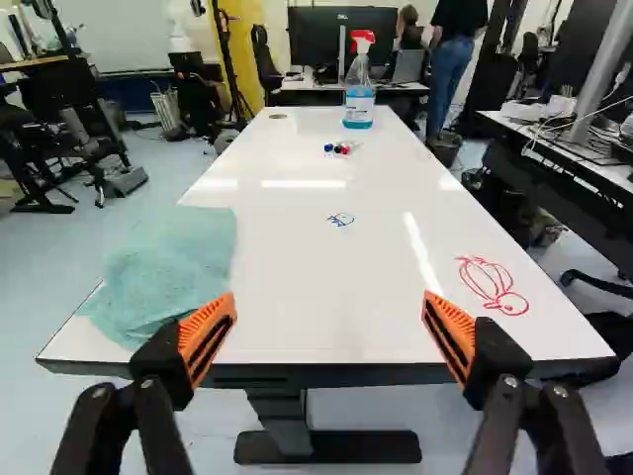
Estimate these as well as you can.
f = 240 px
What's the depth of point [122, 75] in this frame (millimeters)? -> Point [122, 75] lies at roughly 3428 mm from the camera.
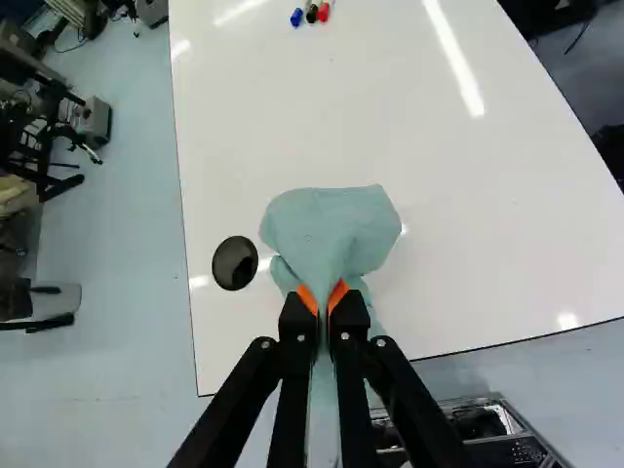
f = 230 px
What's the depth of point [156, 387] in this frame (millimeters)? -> Point [156, 387] lies at roughly 1285 mm from the camera.
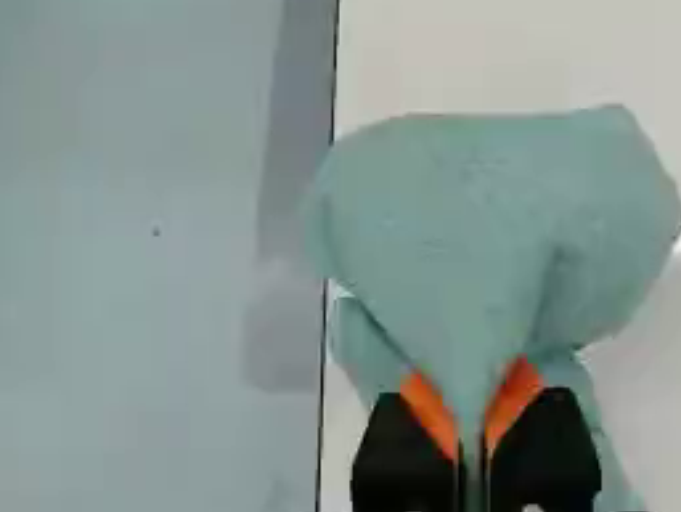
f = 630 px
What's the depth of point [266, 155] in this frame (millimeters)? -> Point [266, 155] lies at roughly 1396 mm from the camera.
